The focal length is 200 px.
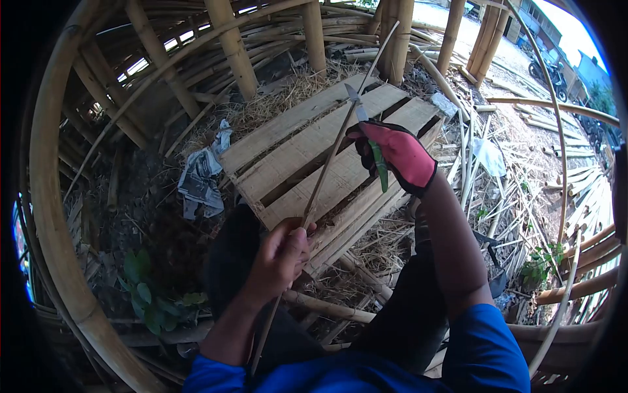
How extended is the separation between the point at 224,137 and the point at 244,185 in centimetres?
64.4

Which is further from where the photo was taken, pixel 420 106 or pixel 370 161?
pixel 420 106

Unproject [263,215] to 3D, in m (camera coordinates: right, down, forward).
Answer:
(-0.117, 0.044, 0.393)

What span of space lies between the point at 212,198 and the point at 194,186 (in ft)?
0.36

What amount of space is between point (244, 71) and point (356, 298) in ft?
4.00

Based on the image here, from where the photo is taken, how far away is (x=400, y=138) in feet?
0.85

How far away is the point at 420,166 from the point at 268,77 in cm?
138.8

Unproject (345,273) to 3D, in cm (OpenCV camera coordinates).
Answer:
(8.2, 27.6, 65.1)

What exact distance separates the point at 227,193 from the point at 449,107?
1.41 metres

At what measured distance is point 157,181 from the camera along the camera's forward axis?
36.61 inches

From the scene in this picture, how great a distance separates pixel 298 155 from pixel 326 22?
1.47 meters

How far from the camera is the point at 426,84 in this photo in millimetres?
1213

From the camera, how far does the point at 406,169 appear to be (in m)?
0.28

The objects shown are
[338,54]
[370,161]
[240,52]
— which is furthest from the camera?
[338,54]

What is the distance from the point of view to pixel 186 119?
3.625 feet

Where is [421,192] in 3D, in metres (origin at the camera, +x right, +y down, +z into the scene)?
(0.160, -0.001, 0.292)

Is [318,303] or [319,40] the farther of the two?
[319,40]

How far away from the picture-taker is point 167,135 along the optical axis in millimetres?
1030

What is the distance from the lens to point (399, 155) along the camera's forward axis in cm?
27.1

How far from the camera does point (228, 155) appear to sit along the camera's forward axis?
0.50 metres

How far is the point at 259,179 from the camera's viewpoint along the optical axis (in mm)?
441

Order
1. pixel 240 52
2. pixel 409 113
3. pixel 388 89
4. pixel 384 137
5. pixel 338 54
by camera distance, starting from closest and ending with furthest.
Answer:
1. pixel 384 137
2. pixel 409 113
3. pixel 388 89
4. pixel 240 52
5. pixel 338 54

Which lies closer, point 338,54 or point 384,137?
point 384,137
